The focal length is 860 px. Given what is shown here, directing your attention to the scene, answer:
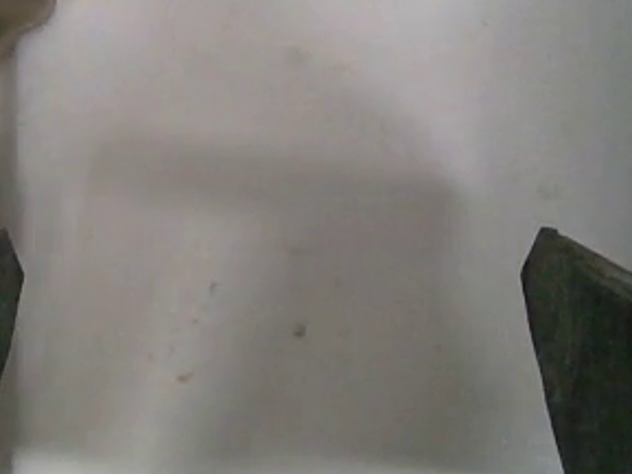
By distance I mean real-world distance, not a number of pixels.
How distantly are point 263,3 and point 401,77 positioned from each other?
0.04 m

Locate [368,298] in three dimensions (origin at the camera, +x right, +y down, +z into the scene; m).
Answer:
(0.010, 0.012, 0.176)

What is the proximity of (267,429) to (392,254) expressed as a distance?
0.139 feet

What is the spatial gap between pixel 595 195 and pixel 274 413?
7.7 cm

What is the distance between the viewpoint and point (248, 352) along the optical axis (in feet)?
0.57

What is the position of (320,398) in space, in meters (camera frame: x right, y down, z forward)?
(0.000, 0.031, 0.172)

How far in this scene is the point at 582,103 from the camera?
181 mm

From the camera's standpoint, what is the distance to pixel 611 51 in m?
0.18

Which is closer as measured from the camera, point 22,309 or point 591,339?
point 591,339

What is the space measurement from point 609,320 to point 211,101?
0.319 ft

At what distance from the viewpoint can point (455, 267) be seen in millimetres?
176

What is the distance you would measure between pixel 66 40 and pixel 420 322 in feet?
0.33

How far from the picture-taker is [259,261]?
6.99 inches

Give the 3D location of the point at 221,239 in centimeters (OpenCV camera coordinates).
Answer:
(-2.0, 0.0, 17.9)

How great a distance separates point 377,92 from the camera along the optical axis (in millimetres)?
183

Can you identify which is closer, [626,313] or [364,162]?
[626,313]

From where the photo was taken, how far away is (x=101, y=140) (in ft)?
0.60

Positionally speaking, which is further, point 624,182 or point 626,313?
point 624,182

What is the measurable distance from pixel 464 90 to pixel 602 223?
0.04 metres

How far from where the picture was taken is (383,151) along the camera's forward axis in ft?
0.59

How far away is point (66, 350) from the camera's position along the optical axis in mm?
175
